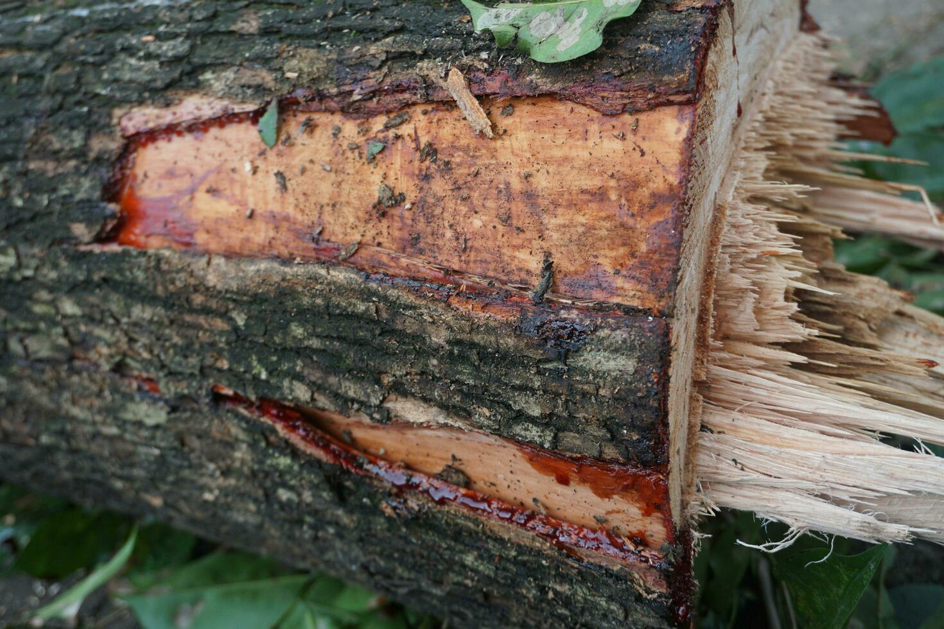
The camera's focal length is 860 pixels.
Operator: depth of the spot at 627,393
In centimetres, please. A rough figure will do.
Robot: About 37 cm
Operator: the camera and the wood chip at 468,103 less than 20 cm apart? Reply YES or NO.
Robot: NO
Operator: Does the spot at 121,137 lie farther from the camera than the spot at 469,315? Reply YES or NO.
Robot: YES
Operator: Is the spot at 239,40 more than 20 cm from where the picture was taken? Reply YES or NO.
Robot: YES
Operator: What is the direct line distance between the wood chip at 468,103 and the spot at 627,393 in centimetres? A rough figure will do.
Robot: About 15 cm
